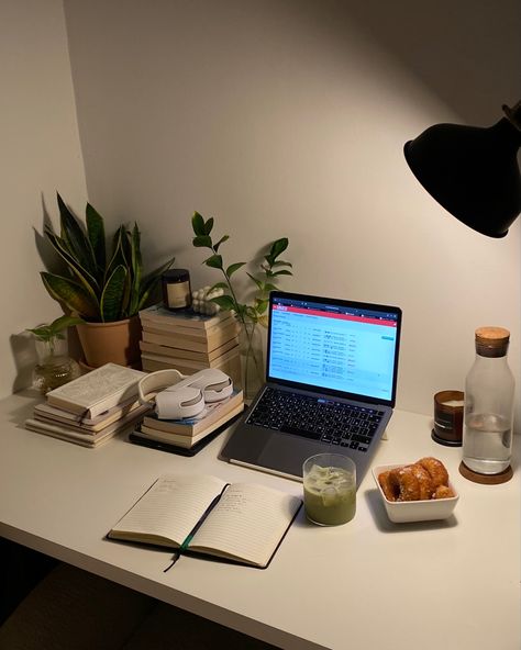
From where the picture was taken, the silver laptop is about 1.67 m away.
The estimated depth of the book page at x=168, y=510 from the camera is 1.45 m.
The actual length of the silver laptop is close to 0.33 m.
